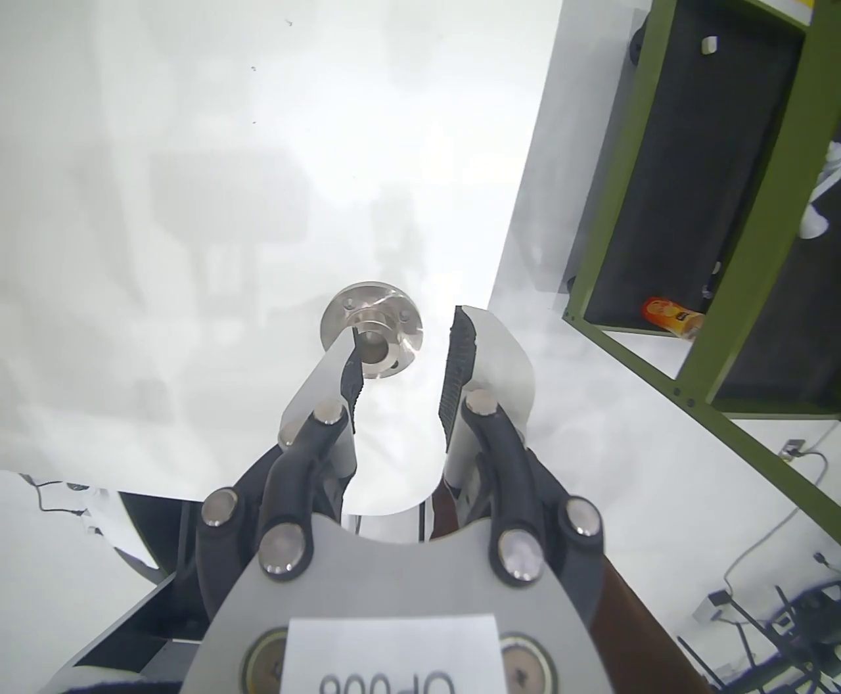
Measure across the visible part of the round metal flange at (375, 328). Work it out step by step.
Real size: about 5.3 cm
Endpoints: (333, 299), (415, 356)
Size in pixels = sqrt((415 - 333)^2 + (356 - 299)^2) = 100 px
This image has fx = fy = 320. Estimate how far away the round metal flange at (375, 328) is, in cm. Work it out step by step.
Distance = focal length * real size / size in pixels = 320 * 5.3 / 100 = 17.0 cm
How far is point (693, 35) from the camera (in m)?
0.490
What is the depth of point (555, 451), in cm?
104.7
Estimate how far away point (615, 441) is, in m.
1.045
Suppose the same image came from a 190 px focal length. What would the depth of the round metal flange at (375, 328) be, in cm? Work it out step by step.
Distance = focal length * real size / size in pixels = 190 * 5.3 / 100 = 10.1 cm
